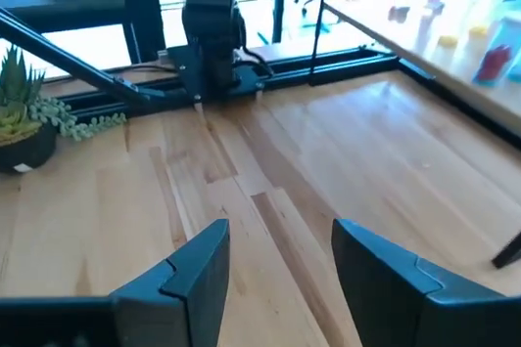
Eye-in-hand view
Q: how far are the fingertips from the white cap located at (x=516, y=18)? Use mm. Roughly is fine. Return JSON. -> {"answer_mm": 313}
